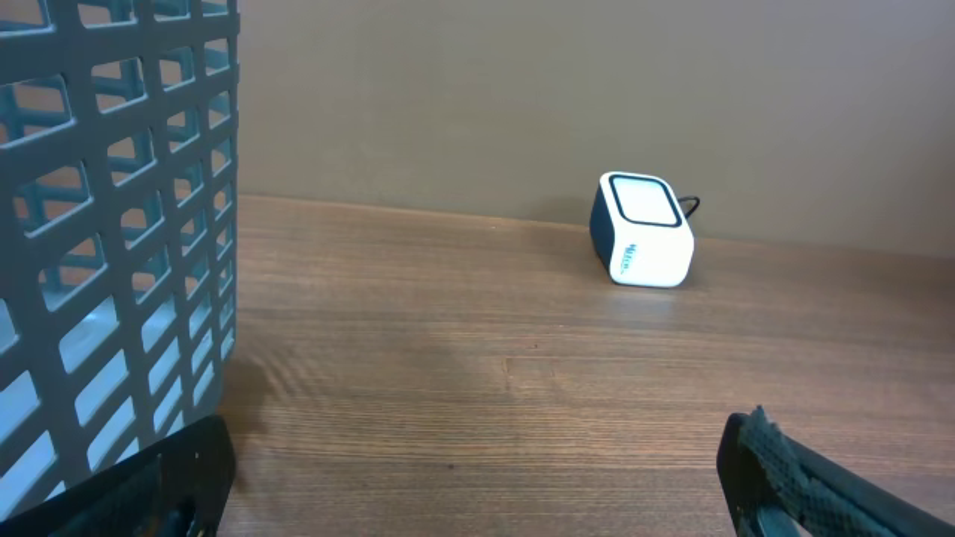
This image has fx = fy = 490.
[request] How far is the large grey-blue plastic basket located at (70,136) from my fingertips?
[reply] About 13 cm
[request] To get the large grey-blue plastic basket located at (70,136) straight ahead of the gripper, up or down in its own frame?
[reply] Up
